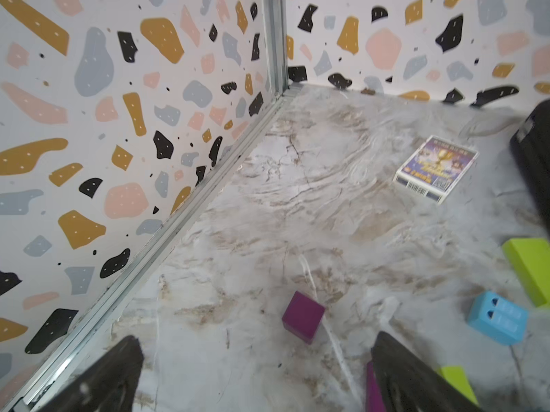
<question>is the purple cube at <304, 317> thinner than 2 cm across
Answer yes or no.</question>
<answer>no</answer>
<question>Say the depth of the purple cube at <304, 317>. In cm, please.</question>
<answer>20 cm</answer>
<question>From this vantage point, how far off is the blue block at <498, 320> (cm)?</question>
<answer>19 cm</answer>
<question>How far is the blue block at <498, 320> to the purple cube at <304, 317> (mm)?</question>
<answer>159 mm</answer>
